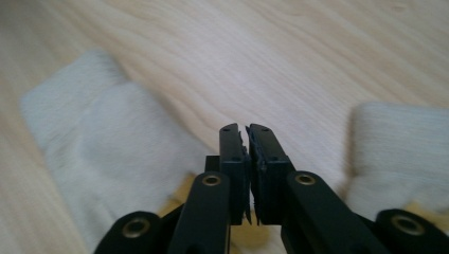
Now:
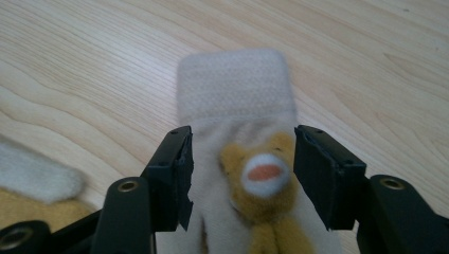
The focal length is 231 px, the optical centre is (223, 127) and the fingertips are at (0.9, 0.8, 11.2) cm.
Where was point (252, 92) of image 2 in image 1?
[444, 158]
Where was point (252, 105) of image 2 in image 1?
[442, 170]
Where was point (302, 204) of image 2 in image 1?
out of view
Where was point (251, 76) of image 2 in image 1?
[443, 141]
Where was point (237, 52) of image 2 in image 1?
[428, 111]
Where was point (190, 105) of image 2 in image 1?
[376, 155]
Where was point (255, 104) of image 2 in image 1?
[445, 170]
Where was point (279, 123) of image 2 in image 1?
out of view
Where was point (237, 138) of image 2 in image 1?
[420, 198]
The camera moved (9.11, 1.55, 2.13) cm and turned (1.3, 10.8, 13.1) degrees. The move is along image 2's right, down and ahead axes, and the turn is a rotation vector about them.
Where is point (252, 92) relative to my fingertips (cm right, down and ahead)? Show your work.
Match in image 1: (444, 158)
Lens distortion: small
Without the rotation = (444, 158) rotated by (-1.3, -10.8, -13.1) degrees = (375, 119)
Parallax in x = 375 - 252 = 123 px
Pixels from centre = 375 - 223 = 152 px
Depth = (focal length · move right - pixels from centre · move ahead) / parallax = (231 · 9.11 - 152 · 2.13) / 123 = (2104.41 - 323.76) / 123 = 1780.65 / 123 = 14.5 cm
Right of the camera = (x - centre x) · depth / focal length = (252 - 223) · 14.5 / 231 = 1.8 cm
Down from the camera = (y - centre y) · depth / focal length = (92 - 127) · 14.5 / 231 = -2.2 cm
Offset = (right, down, depth) - fingertips = (1.8, -2.2, 14.5) - (0.9, 0.8, 11.2) = (0.9, -3.0, 3.3) cm
Between the fingers? no
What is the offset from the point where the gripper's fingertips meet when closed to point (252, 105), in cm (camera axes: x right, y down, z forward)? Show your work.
Match in image 1: (442, 170)
Lens distortion: small
Without the rotation = (442, 170) rotated by (-1.3, -10.8, -13.1) degrees = (375, 130)
Parallax in x = 375 - 252 = 123 px
Pixels from centre = 375 - 223 = 152 px
Depth = (focal length · move right - pixels from centre · move ahead) / parallax = (231 · 9.11 - 152 · 2.13) / 123 = (2104.41 - 323.76) / 123 = 1780.65 / 123 = 14.5 cm
Right of the camera = (x - centre x) · depth / focal length = (252 - 223) · 14.5 / 231 = 1.8 cm
Down from the camera = (y - centre y) · depth / focal length = (105 - 127) · 14.5 / 231 = -1.4 cm
Offset = (right, down, depth) - fingertips = (1.8, -1.4, 14.5) - (0.9, 0.8, 11.2) = (0.9, -2.2, 3.3) cm
Between the fingers? no
